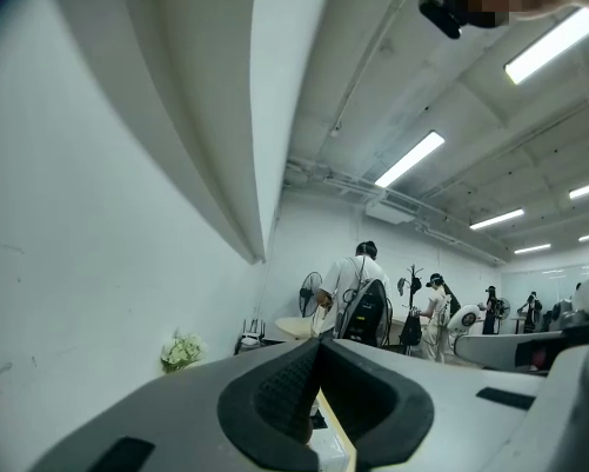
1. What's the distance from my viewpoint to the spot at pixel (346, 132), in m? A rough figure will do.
2.19 m
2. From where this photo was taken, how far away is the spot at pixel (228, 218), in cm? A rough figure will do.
92 cm
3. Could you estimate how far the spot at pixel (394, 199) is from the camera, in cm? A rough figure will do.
302 cm
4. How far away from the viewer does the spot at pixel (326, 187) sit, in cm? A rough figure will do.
368 cm
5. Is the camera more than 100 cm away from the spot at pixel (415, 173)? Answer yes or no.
Yes
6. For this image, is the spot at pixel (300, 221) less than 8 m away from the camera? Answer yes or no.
Yes
